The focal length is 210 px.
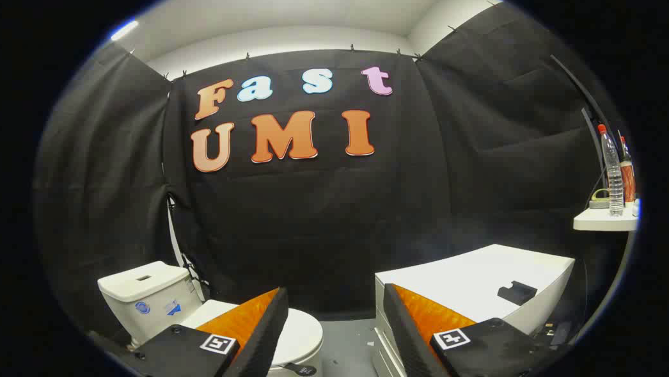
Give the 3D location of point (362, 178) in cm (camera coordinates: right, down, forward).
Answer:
(16.2, -6.9, 119.1)

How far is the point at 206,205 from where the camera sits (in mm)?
1208

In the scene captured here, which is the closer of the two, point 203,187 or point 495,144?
point 495,144

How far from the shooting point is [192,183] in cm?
121.7

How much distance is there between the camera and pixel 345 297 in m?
1.184

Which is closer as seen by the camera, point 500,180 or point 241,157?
point 500,180

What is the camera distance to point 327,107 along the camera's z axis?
47.57 inches

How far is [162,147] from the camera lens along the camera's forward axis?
1173mm

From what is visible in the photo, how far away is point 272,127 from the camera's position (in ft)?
3.887

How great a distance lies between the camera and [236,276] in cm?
122.3

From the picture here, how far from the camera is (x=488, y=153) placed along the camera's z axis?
0.928 metres

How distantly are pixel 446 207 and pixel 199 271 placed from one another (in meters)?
1.856

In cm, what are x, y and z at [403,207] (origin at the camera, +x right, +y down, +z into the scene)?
(40.7, 12.5, 119.0)

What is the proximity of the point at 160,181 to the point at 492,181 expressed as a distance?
7.030ft

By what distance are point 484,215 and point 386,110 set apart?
939 millimetres

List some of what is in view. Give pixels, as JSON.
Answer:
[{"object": "tank", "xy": [146, 287]}, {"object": "lid", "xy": [297, 336]}]

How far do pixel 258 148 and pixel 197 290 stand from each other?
137.9cm
